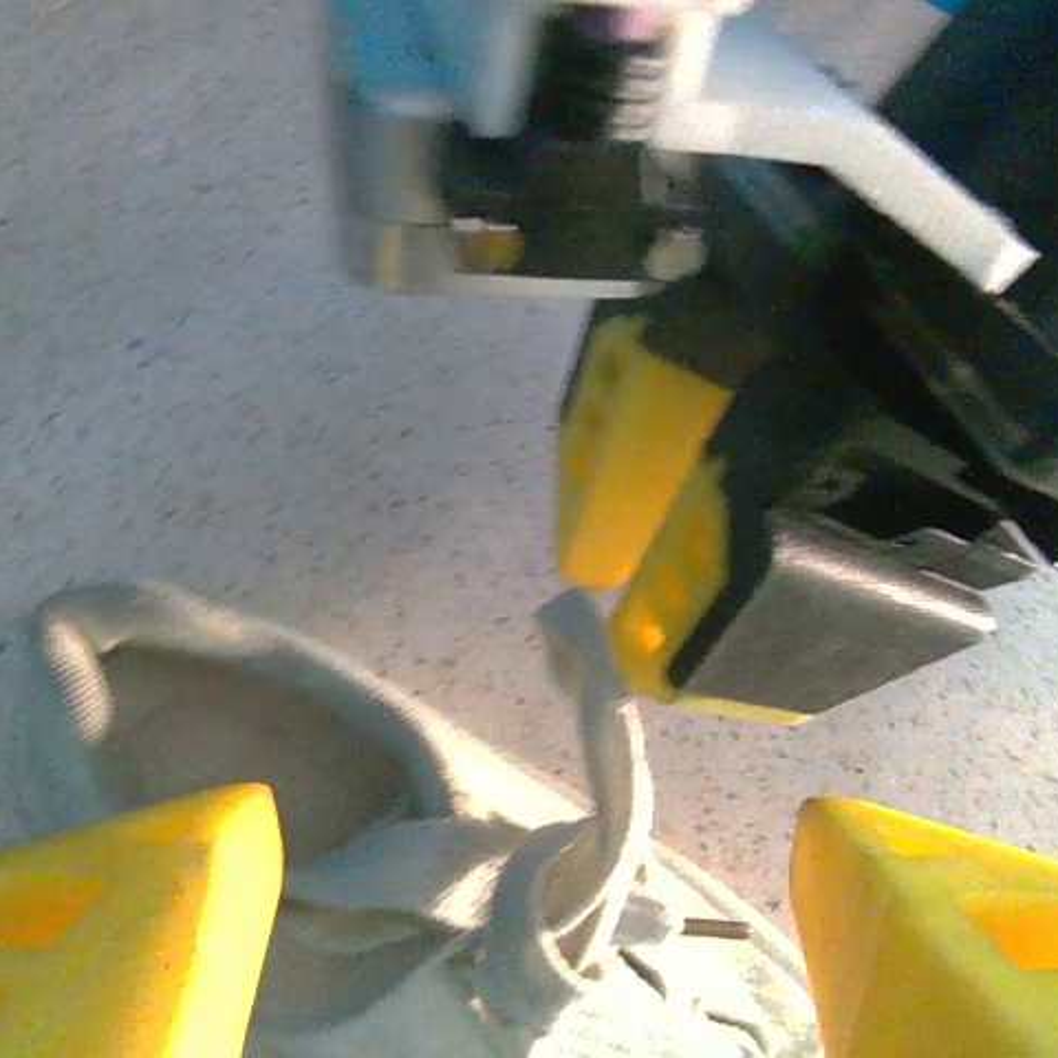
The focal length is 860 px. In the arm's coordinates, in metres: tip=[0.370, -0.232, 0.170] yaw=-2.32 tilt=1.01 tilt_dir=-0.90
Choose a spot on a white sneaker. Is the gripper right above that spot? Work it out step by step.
White sneaker: at (472, 920)
Spot straight below the gripper: (451, 906)
Offset right in the image ≈ 0.003 m
Offset up in the image ≈ -0.002 m
Image right, in the arm's axes = (cos(yaw), sin(yaw)) = (cos(-2.32), sin(-2.32)) = (-0.681, -0.732)
Image up, in the arm's axes = (-sin(yaw), cos(yaw)) = (0.732, -0.681)
Move = offset right × image right + offset up × image up = 0.003 × (-0.681, -0.732) + (-0.002) × (0.732, -0.681) = (-0.004, -0.001) m
Target = tip + move = (0.370, -0.232) + (-0.004, -0.001) = (0.366, -0.233) m
Distance to move = √((-0.004)² + (-0.001)²) = 0.004 m
Lined up (within 0.02 m)? 0.004 < 0.02, so yes
